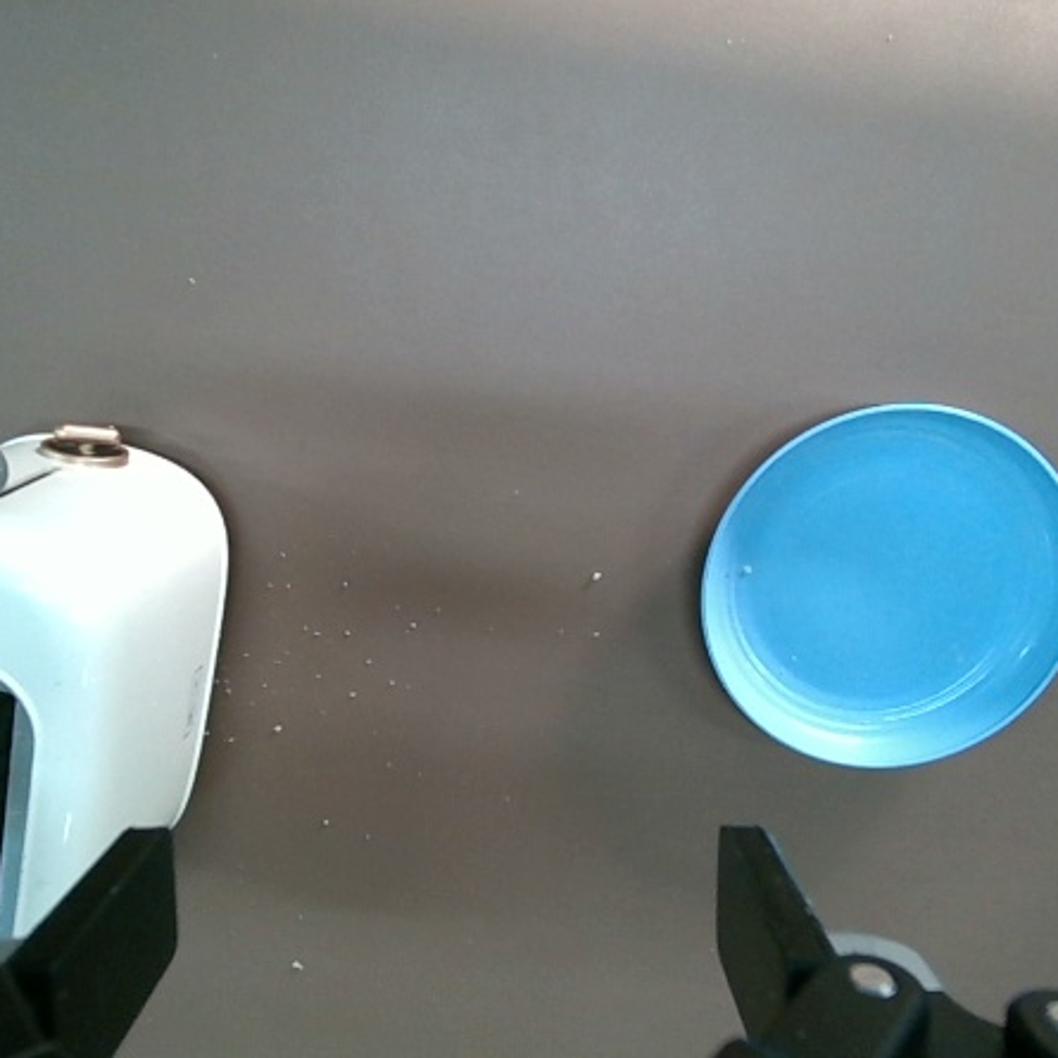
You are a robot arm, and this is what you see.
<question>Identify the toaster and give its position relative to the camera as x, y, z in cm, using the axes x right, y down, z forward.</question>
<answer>(-16.8, 3.9, 33.1)</answer>
